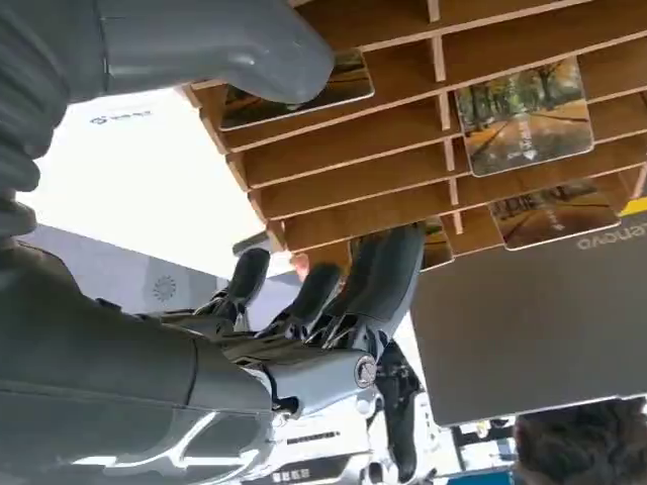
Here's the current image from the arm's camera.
**So how far away from us is the card near (346, 89) in this picture?
Options: 0.49m | 0.16m | 0.28m | 0.86m**
0.16m

**Tell me the distance between the camera and pixel (561, 42).
Options: 0.18m | 0.09m**
0.18m

**At what distance from the camera does pixel (634, 348) appear?
Options: 0.49m | 0.18m | 0.11m | 0.30m**
0.30m

